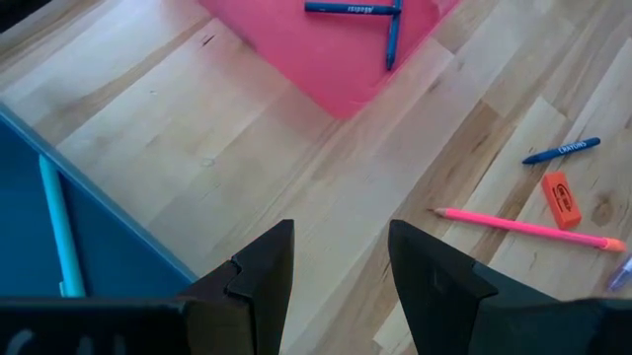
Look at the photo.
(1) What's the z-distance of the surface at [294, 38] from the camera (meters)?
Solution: around 0.284 meters
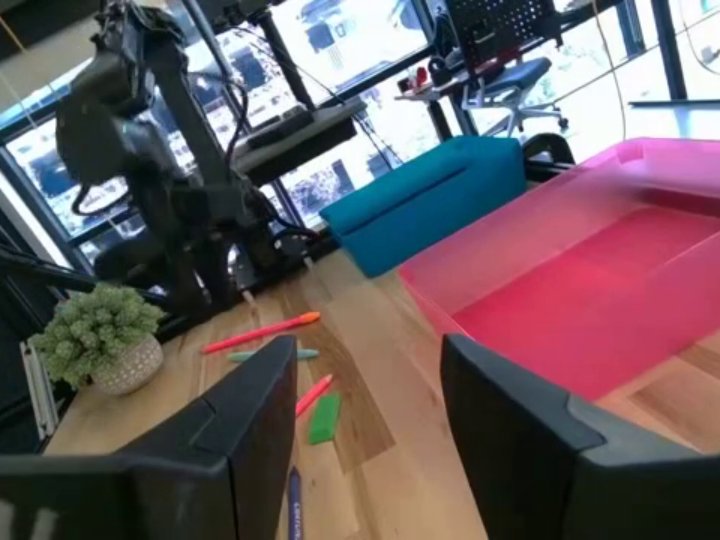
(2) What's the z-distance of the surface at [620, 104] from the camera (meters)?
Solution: around 3.647 meters
